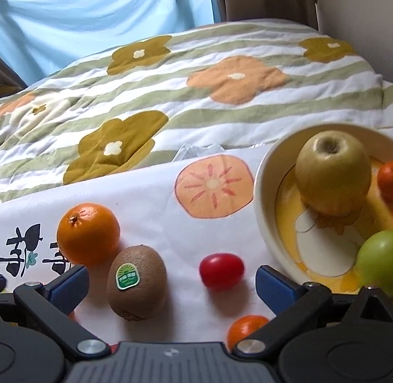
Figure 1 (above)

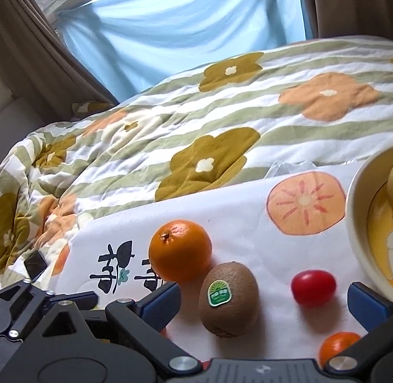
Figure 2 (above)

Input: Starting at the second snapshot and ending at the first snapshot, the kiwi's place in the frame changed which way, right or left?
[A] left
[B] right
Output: A
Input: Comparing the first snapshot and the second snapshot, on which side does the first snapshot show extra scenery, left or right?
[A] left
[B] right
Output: B
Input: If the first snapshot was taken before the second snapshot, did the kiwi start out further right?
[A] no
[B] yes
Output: A
